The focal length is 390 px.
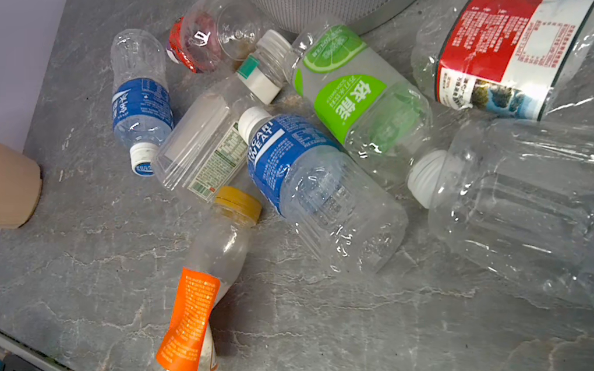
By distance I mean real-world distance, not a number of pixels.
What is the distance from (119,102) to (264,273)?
245mm

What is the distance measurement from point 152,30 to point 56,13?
1.239 ft

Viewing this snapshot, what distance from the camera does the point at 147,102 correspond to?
429 millimetres

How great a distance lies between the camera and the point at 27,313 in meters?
0.537

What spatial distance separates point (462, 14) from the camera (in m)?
0.252

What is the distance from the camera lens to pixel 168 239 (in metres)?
0.418

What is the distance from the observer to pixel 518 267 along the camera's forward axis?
8.15 inches

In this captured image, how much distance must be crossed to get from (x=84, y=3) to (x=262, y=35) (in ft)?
1.622

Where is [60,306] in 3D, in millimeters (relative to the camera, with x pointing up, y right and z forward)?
(-150, -311, 495)

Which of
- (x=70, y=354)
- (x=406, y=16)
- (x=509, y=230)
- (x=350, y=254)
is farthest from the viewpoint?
(x=70, y=354)

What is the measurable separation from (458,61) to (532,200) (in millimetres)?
89

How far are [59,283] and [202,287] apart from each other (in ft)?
1.085

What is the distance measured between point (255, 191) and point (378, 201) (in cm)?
15.3

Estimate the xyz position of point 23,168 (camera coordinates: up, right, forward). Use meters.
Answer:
(0.022, -0.419, 0.599)

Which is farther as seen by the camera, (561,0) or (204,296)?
(204,296)

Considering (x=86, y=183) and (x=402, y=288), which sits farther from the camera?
(x=86, y=183)

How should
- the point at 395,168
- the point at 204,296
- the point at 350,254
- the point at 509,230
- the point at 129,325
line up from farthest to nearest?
1. the point at 129,325
2. the point at 204,296
3. the point at 395,168
4. the point at 350,254
5. the point at 509,230

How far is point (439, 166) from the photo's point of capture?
240mm

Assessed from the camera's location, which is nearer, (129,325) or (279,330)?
(279,330)

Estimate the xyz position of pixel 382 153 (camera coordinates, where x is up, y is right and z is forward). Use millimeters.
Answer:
(18, 55, 258)

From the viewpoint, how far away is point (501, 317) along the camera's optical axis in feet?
0.761

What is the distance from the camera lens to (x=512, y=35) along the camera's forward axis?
23.1cm

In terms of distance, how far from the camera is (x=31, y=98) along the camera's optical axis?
2.483ft
